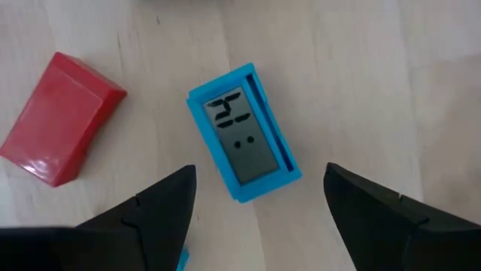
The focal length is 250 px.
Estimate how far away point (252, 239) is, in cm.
13.9
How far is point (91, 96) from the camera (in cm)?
12.1
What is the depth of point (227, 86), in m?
0.12
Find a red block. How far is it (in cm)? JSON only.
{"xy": [76, 98], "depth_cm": 12.1}
